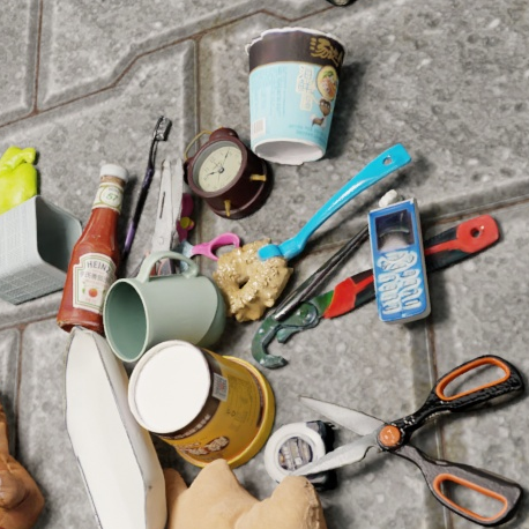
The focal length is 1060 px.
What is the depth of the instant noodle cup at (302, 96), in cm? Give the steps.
Edge pixels: (296, 27), (296, 165)
Actual size across the line of sight ~ 14.8 cm
Size in pixels = 165 - 27 = 138 px
Distance = focal length * actual size / size in pixels = 1060 * 14.8 / 138 = 113.7 cm
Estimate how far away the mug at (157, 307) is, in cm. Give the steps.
Edge pixels: (103, 307), (226, 307)
Actual size across the line of sight ~ 12.6 cm
Size in pixels = 226 - 103 = 123 px
Distance = focal length * actual size / size in pixels = 1060 * 12.6 / 123 = 108.6 cm
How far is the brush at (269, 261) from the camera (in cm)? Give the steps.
Edge pixels: (230, 312), (398, 144)
Actual size across the line of sight ~ 24.5 cm
Size in pixels = sqrt((398 - 230)**2 + (312 - 144)**2) = 238 px
Distance = focal length * actual size / size in pixels = 1060 * 24.5 / 238 = 109.1 cm
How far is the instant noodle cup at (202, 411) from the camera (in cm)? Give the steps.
Edge pixels: (128, 401), (275, 401)
Actual size across the line of sight ~ 14.6 cm
Size in pixels = 275 - 128 = 147 px
Distance = focal length * actual size / size in pixels = 1060 * 14.6 / 147 = 105.3 cm
